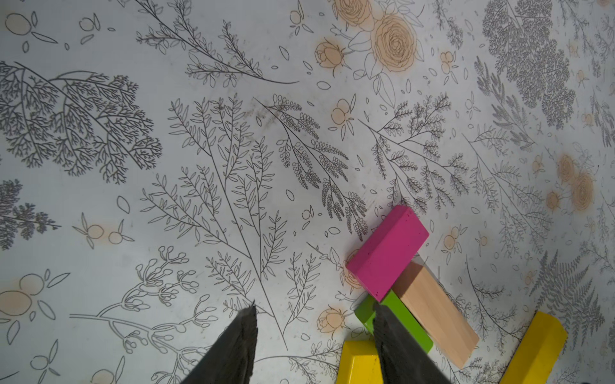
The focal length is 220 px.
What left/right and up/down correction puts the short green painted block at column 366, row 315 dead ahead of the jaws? right: 4.0 centimetres, then down: 5.3 centimetres
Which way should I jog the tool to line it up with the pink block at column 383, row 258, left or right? right
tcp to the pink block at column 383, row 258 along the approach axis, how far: approximately 5.3 centimetres
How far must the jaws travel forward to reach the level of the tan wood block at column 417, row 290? approximately 5.0 centimetres
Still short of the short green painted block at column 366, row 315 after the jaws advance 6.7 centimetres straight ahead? nope
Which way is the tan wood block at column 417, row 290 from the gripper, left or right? right
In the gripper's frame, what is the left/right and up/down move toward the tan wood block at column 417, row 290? right: 8.0 centimetres, then down: 4.5 centimetres
